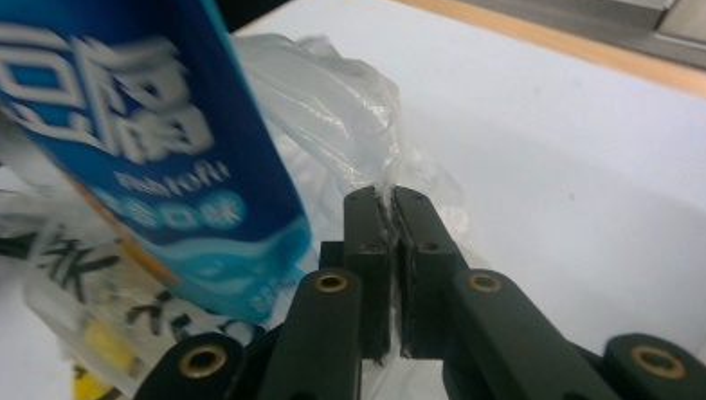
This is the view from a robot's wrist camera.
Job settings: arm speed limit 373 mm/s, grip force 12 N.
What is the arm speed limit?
The arm speed limit is 373 mm/s.
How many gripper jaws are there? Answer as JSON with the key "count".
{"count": 2}
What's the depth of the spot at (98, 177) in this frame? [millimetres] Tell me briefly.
I'd say 134 mm.
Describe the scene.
A dark gripper with brass-colored fittings is closed on clear, crinkled plastic above a white surface. To the left is a blue package with large white characters, next to some clear packaging with black lettering and yellow parts. The white surface has a wood-colored edge at the top.
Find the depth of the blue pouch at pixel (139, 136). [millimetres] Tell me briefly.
110 mm from the camera.
